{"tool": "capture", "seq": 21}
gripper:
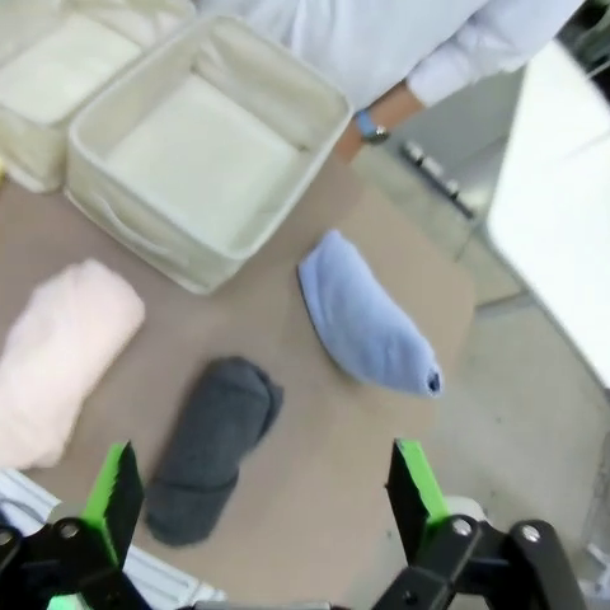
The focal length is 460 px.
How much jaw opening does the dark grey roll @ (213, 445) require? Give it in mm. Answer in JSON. {"value_mm": 81}
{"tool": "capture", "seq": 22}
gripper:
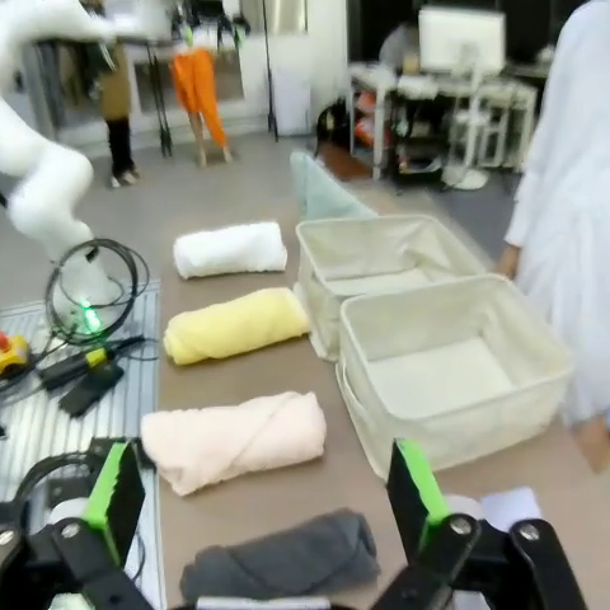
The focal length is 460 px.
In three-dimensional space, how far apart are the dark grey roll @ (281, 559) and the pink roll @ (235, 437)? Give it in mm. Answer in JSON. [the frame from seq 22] {"value_mm": 168}
